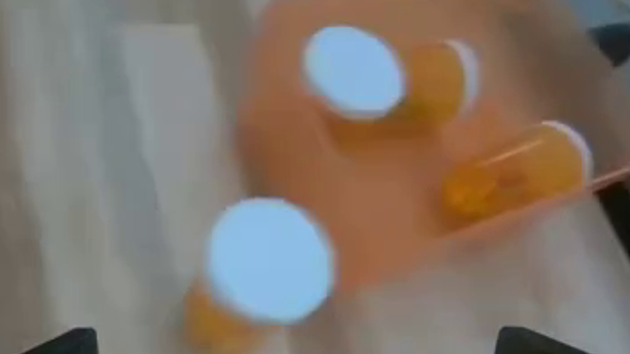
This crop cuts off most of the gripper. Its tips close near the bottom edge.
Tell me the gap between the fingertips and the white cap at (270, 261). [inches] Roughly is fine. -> 3 inches
